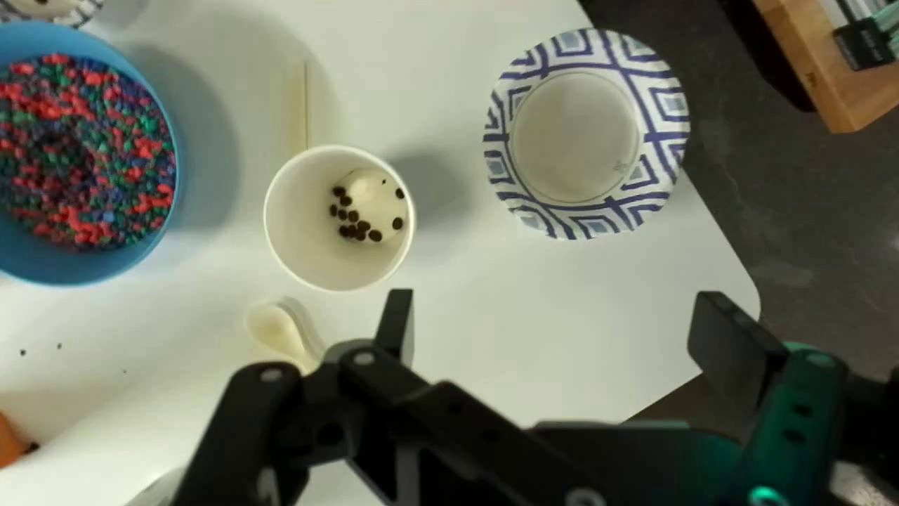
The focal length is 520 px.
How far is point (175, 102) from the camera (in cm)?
39.7
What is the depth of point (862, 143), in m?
1.086
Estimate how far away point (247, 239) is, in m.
0.414
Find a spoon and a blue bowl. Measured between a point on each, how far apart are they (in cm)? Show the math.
Spoon: at (276, 329), depth ≈ 42.7 cm
Blue bowl: at (102, 266), depth ≈ 37.0 cm
Offset in the image plane ≈ 11.8 cm
Depth offset = 42.7 - 37.0 = 5.7 cm
Straight-line distance = √(offset in the image plane² + depth offset²) = √(11.8² + 5.7²) = 13.1 cm
